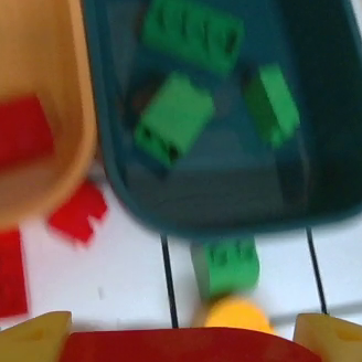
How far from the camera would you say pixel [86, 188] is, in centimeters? around 23.8 cm
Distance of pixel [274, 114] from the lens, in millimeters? around 280 mm
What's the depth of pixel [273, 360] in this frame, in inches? around 2.8 in
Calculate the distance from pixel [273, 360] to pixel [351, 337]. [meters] around 0.018 m
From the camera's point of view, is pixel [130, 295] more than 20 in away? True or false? false
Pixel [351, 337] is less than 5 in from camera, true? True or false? true
